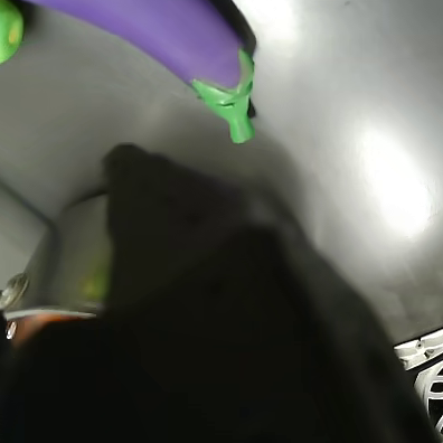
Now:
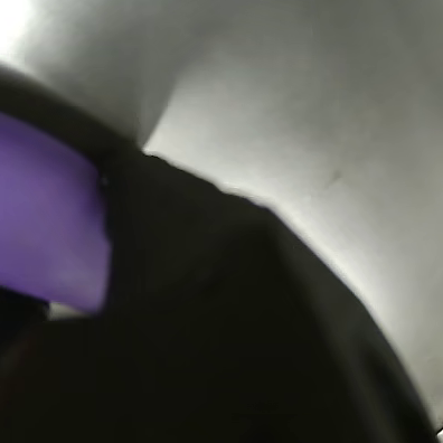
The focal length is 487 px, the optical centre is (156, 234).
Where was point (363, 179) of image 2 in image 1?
[368, 10]
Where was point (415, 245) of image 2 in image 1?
[421, 78]
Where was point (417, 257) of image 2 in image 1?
[425, 91]
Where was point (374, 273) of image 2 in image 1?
[387, 92]
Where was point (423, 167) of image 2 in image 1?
[419, 13]
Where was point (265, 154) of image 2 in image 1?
out of view
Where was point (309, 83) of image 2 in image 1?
out of view
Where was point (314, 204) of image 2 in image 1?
[332, 20]
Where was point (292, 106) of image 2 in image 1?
out of view
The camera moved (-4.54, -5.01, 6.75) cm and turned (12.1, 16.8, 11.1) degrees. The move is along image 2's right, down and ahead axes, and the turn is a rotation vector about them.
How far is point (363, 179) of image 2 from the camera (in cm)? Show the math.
Match in image 1: (368, 10)
Lens distortion: too large to triangulate
Estimated depth ≈ 13.9 cm
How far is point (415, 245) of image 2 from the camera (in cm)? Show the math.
Match in image 1: (421, 78)
Lens distortion: too large to triangulate
Estimated depth ≈ 15.8 cm
